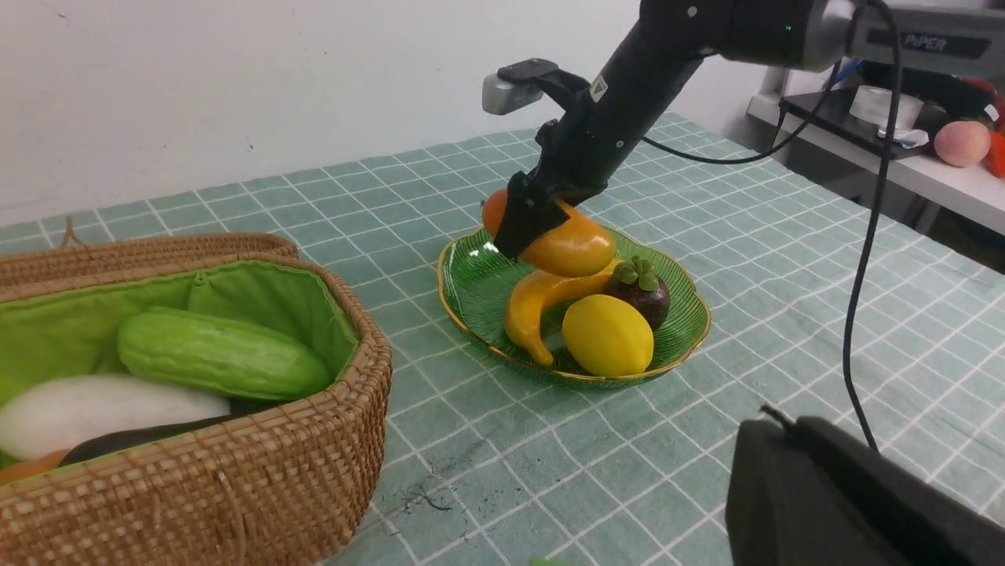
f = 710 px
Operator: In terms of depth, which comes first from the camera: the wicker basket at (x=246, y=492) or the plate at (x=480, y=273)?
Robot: That's the wicker basket.
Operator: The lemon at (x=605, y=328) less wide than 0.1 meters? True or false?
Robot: True.
